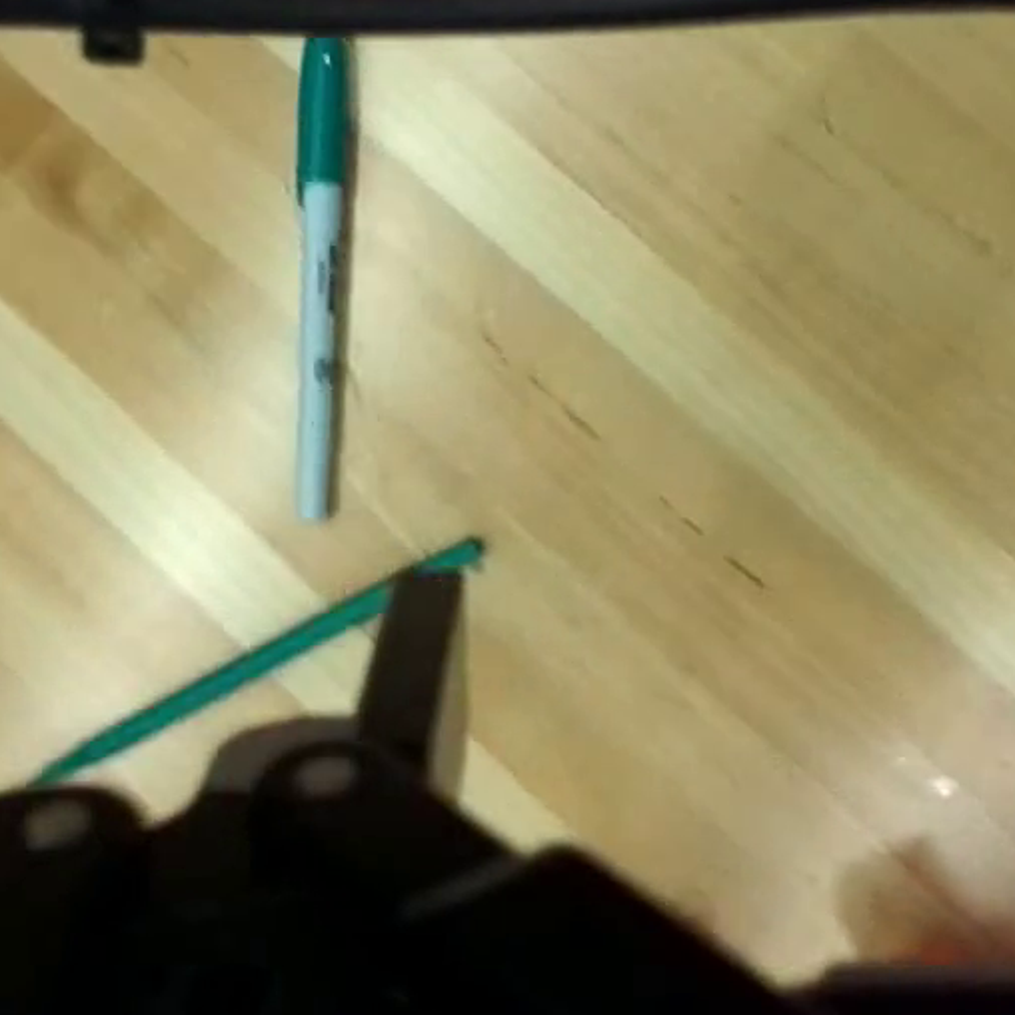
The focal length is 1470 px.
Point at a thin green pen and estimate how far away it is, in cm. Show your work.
Position in the image: (242, 674)
Edge pixels: (33, 782), (482, 542)
Span in the image = √((482 - 33)² + (782 - 542)²) = 509 px
Real span ≈ 15.2 cm
Depth = focal length × real span / span in the image = 1470 × 15.2 / 509 = 43.9 cm
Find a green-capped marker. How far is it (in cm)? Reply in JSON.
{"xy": [324, 290], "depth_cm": 40.3}
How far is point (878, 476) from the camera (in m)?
0.39
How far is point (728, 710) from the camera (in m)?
0.39
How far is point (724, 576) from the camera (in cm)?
39.2
